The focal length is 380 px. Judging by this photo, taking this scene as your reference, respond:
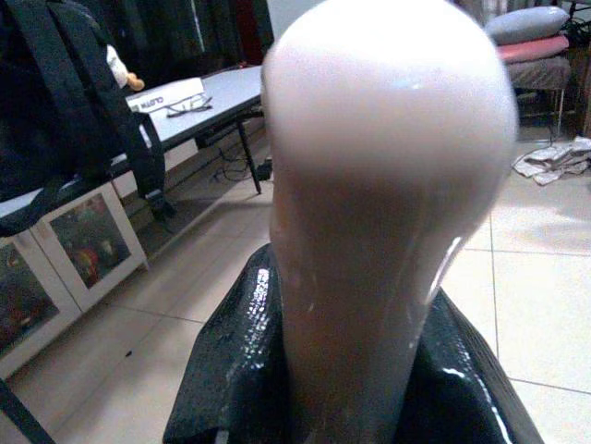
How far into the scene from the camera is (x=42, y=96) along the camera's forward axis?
1.720 ft

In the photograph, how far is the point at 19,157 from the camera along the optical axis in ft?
1.837

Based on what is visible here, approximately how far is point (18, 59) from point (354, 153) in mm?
624

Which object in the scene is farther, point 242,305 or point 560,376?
point 560,376

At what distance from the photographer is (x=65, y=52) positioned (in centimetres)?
51.8

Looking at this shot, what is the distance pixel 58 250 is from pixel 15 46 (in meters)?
0.920

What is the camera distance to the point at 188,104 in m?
1.070

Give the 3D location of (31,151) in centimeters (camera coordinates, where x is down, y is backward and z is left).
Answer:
(-10.4, -56.1, 39.5)

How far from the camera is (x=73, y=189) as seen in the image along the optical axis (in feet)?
2.022

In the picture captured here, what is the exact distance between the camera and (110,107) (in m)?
0.577

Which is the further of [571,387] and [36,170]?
[571,387]

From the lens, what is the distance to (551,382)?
828 millimetres

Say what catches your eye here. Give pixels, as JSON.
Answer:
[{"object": "rounded pale knob", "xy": [388, 184]}]

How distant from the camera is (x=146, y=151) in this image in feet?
2.057

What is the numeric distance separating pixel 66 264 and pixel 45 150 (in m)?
0.847

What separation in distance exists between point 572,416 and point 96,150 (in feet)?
3.335

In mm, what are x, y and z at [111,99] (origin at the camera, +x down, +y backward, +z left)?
(-186, -579, 286)

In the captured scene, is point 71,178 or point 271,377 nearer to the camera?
point 271,377
